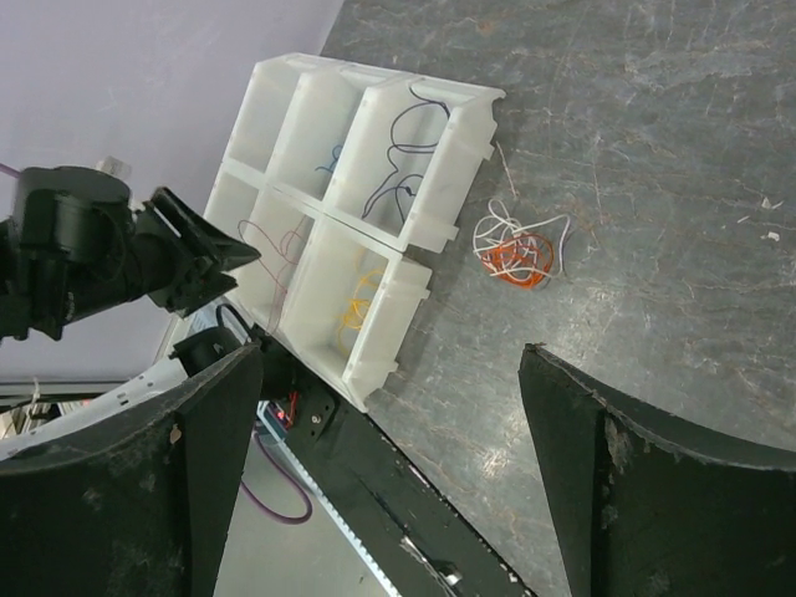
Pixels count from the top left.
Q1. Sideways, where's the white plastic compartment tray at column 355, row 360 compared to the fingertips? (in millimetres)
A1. 36 millimetres to the left

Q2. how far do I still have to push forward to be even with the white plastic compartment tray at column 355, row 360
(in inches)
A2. 7.1 inches

